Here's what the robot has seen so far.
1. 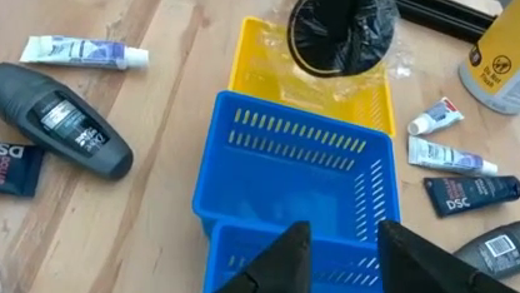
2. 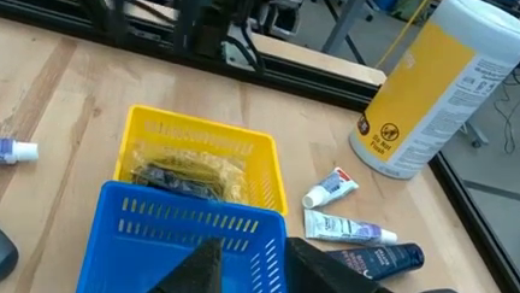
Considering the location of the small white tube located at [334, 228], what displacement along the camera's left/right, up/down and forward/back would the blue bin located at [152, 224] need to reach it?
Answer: 0.180 meters to the right, 0.012 meters down and 0.081 meters forward
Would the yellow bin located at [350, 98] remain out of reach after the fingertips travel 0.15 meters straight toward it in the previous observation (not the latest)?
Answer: yes
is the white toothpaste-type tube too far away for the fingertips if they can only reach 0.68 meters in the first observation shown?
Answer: no
